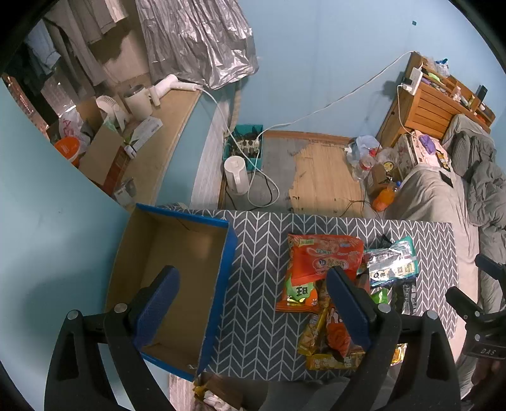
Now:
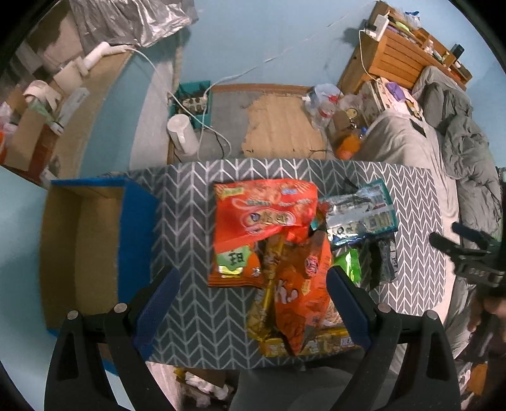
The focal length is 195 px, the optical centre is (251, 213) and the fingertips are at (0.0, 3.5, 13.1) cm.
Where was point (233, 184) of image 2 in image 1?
[305, 235]
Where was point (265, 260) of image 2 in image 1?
[321, 294]
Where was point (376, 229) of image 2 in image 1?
[402, 274]
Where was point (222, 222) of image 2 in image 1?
[297, 264]
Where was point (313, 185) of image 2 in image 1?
[361, 241]
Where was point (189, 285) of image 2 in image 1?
[258, 309]
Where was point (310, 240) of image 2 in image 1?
[357, 281]
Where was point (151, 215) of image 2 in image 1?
[233, 251]
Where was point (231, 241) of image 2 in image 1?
[303, 278]
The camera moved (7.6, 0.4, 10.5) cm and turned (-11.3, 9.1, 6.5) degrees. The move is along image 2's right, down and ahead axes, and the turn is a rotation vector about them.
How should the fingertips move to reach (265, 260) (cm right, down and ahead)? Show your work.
Match in image 1: (321, 294)
Lens distortion: too large to triangulate
Depth by eye ≈ 29.8 cm
Right of the camera ≈ 2.3 cm
Down from the camera ≈ 7.4 cm
From the fingertips = (right, down, depth) - fingertips = (2.3, 7.4, 29.8) - (0.0, 3.5, 13.1) = (2.3, 3.9, 16.7) cm
Between the fingers? no
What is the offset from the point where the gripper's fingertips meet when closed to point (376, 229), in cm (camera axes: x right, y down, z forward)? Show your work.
Match in image 1: (402, 274)
Lens distortion: too large to triangulate
Depth by eye ≈ 28.7 cm
Right of the camera ≈ 21.9 cm
Down from the camera ≈ 2.7 cm
From the fingertips = (right, down, depth) - fingertips = (21.9, 2.7, 28.7) - (0.0, 3.5, 13.1) = (21.9, -0.8, 15.6) cm
Between the fingers? no
